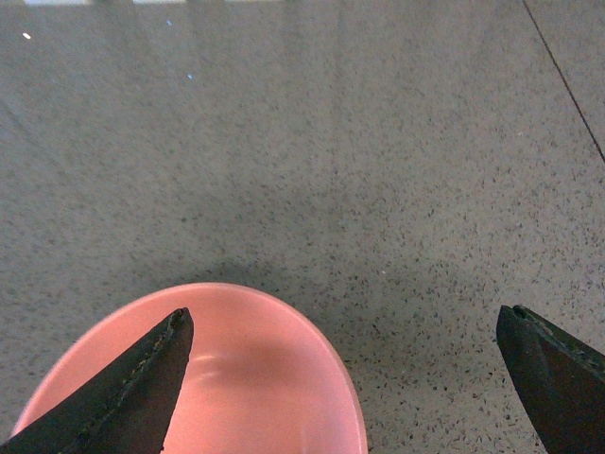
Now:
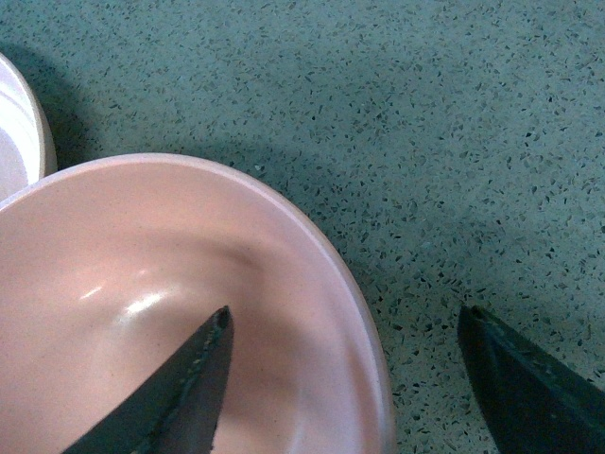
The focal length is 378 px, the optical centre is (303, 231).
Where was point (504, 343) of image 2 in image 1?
on the gripper
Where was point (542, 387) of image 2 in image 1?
on the gripper
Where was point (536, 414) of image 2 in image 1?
on the gripper
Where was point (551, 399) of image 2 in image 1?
on the gripper
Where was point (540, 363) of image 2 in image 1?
on the gripper
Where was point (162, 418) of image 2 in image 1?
on the gripper
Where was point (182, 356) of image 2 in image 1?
on the gripper
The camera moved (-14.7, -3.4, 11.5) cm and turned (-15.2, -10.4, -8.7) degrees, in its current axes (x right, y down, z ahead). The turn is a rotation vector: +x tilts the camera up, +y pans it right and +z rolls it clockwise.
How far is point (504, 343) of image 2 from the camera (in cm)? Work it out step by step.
Match in image 1: it moves with the camera, so can't triangulate
Depth by eye: about 8.2 cm
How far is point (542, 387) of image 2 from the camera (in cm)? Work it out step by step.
Match in image 1: it moves with the camera, so can't triangulate
Depth by eye: about 7.0 cm
